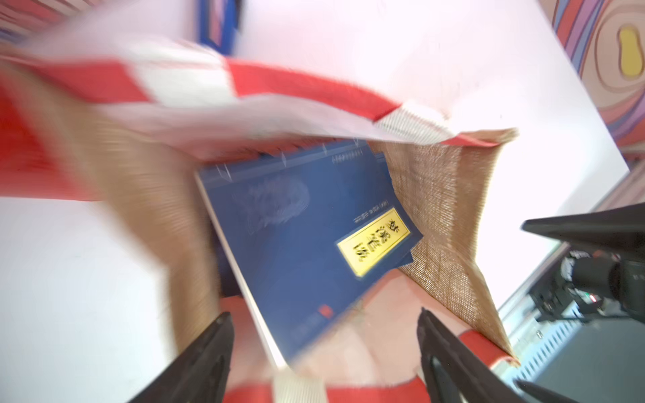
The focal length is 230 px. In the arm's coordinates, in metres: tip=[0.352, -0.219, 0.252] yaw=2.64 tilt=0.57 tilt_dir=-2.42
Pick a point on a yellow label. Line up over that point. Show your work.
Yellow label: pixel (366, 247)
Spot straight below the gripper: (303, 277)
Offset right in the image ≈ 0.061 m
Offset up in the image ≈ 0.015 m
Image right, in the arm's axes = (cos(yaw), sin(yaw)) = (cos(2.64), sin(2.64)) = (-0.877, 0.481)
Image up, in the arm's axes = (-sin(yaw), cos(yaw)) = (-0.481, -0.877)
Move = offset right × image right + offset up × image up = 0.061 × (-0.877, 0.481) + 0.015 × (-0.481, -0.877) = (-0.061, 0.016) m
New position = tip + move = (0.352, -0.219) + (-0.061, 0.016) = (0.291, -0.203) m
Distance to move = √((-0.061)² + 0.016²) = 0.063 m
Already lined up (within 0.02 m)? 0.063 ≥ 0.02, so no
